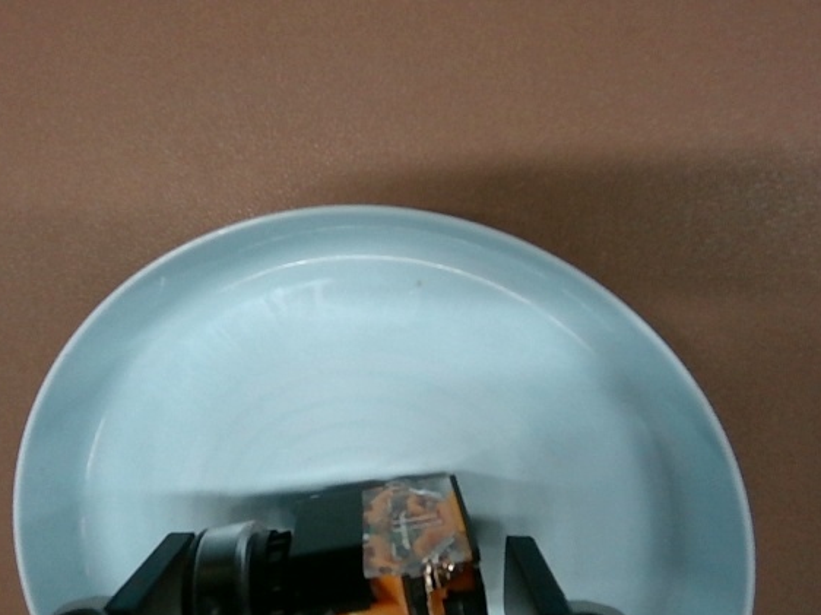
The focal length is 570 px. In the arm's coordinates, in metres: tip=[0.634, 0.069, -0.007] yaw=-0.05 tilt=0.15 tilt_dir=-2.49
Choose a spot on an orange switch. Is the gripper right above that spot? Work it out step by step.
Orange switch: pixel (382, 577)
Where the gripper would land: (350, 570)
Error right in the image ≈ 0.015 m
Error up in the image ≈ 0.022 m
Image right, in the arm's axes = (cos(yaw), sin(yaw)) = (cos(-0.05), sin(-0.05)) = (0.999, -0.050)
Image up, in the arm's axes = (-sin(yaw), cos(yaw)) = (0.050, 0.999)
Move = error right · image right + error up · image up = 0.015 · (0.999, -0.050) + 0.022 · (0.050, 0.999) = (0.016, 0.021) m
Target = tip + move = (0.634, 0.069) + (0.016, 0.021) = (0.650, 0.090) m
Length of the move = √(0.016² + 0.021²) = 0.026 m
Lined up (within 0.02 m)? 0.026 ≥ 0.02, so no
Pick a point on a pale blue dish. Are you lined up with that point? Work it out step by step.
Pale blue dish: pixel (352, 336)
Where the gripper would land: (350, 570)
Error right in the image ≈ 0.005 m
Error up in the image ≈ 0.069 m
Image right, in the arm's axes = (cos(yaw), sin(yaw)) = (cos(-0.05), sin(-0.05)) = (0.999, -0.050)
Image up, in the arm's axes = (-sin(yaw), cos(yaw)) = (0.050, 0.999)
Move = error right · image right + error up · image up = 0.005 · (0.999, -0.050) + 0.069 · (0.050, 0.999) = (0.008, 0.069) m
Target = tip + move = (0.634, 0.069) + (0.008, 0.069) = (0.642, 0.138) m
Length of the move = √(0.008² + 0.069²) = 0.069 m
Lined up (within 0.02 m)? 0.069 ≥ 0.02, so no
